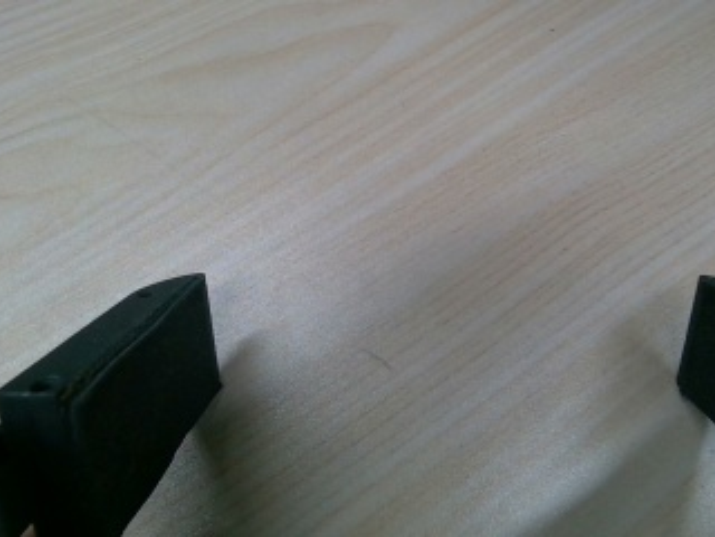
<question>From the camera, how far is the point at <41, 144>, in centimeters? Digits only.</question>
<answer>18.4</answer>
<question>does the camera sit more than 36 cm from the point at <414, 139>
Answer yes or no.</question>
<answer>No</answer>
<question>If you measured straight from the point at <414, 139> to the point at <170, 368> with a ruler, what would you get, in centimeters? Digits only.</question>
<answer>12.0</answer>
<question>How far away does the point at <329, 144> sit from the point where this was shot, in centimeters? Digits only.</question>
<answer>17.5</answer>
